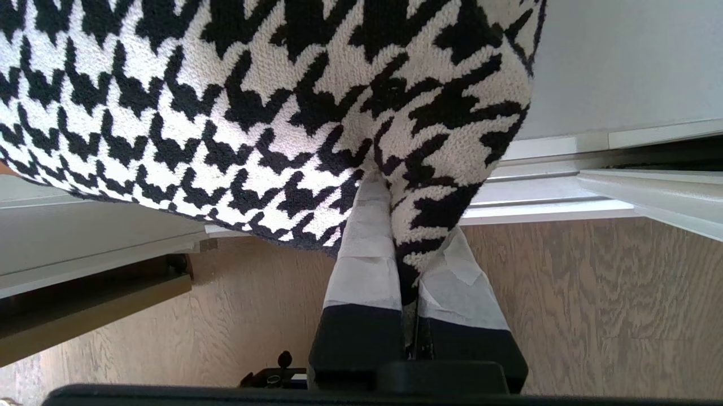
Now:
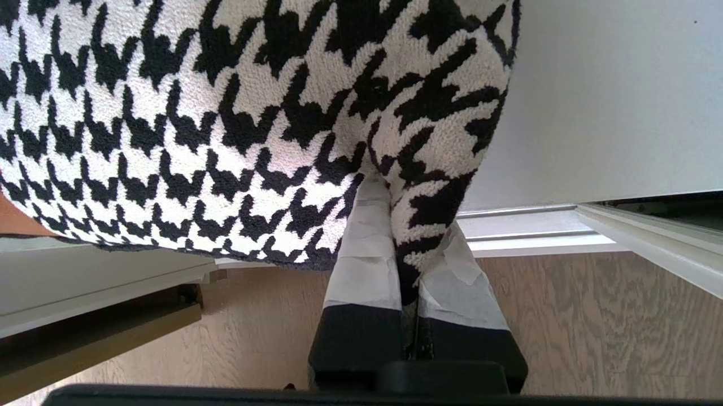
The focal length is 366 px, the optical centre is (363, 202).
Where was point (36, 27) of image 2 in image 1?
out of view
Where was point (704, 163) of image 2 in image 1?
out of view
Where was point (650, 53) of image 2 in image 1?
out of view
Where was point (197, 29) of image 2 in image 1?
out of view
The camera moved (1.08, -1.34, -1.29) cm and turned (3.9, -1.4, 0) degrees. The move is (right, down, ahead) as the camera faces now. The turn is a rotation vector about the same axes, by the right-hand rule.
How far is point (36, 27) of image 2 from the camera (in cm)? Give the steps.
Same point in image 1: out of view, so can't triangulate
Estimated depth ≈ 15.2 cm
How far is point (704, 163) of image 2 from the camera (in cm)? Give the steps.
Same point in image 1: out of view, so can't triangulate
Estimated depth ≈ 12.9 cm
